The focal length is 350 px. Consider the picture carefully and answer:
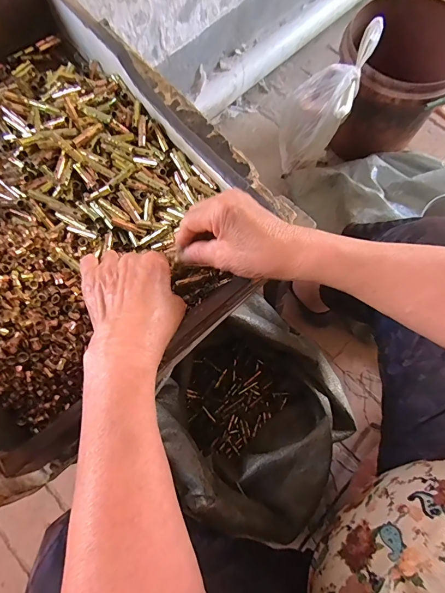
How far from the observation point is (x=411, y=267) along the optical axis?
0.294 metres

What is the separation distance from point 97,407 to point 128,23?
72.6cm

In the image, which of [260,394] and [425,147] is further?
[425,147]

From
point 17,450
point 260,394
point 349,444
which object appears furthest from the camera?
point 349,444

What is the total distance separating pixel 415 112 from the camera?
720 millimetres

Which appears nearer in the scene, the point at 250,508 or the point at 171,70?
the point at 250,508

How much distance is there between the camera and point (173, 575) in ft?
0.732

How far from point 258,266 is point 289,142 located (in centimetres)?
61.0

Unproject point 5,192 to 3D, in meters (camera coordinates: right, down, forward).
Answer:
(-0.254, -0.121, 0.425)

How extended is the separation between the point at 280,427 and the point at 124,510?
40.0 centimetres

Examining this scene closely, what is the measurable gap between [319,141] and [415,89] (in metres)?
0.196

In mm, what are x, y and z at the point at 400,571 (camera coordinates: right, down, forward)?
(132, 205, 254)

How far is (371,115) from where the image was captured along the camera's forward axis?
2.487 feet

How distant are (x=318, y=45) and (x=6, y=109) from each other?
3.021 ft

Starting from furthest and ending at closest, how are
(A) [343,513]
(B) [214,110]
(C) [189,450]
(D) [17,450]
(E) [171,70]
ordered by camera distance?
(B) [214,110] → (E) [171,70] → (C) [189,450] → (A) [343,513] → (D) [17,450]

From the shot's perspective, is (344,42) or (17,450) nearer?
(17,450)

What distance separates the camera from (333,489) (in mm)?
665

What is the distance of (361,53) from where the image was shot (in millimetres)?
651

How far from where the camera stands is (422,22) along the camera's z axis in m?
0.735

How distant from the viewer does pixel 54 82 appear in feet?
1.448

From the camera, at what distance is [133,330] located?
28.0cm

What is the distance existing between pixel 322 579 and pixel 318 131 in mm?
757

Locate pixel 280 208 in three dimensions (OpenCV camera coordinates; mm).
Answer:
(74, -111, 452)
